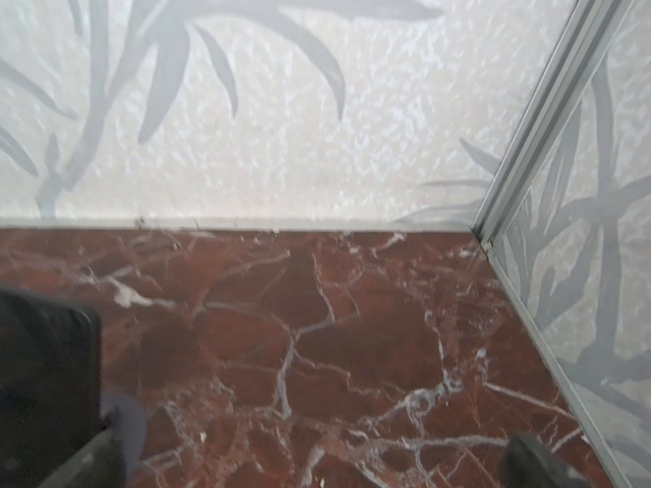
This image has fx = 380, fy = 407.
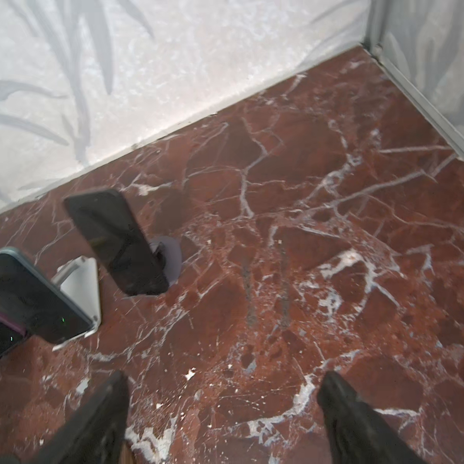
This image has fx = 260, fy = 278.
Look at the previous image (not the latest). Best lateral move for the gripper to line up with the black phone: left.
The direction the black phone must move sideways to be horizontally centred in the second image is right.
